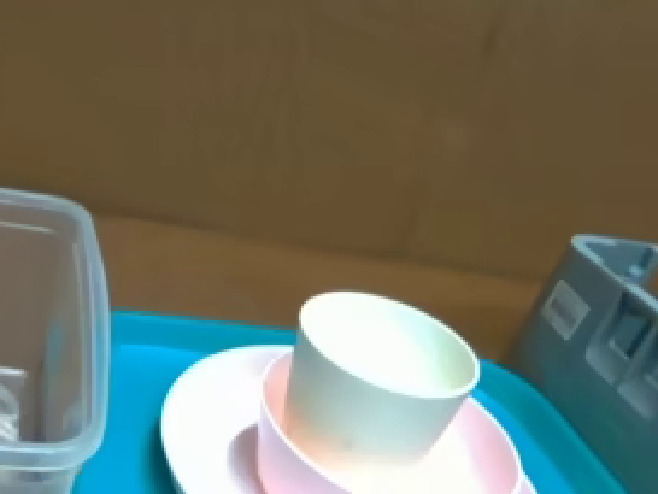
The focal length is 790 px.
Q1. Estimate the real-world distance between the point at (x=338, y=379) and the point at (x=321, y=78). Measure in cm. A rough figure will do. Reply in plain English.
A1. Straight line: 34 cm.

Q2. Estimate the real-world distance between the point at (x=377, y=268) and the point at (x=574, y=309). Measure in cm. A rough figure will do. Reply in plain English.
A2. Straight line: 19 cm.

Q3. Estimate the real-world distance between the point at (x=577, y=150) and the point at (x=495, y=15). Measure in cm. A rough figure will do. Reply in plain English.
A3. Straight line: 14 cm.

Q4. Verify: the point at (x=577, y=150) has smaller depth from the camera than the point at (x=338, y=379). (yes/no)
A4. no

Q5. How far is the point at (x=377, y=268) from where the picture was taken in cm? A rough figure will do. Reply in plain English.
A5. 66 cm from the camera.

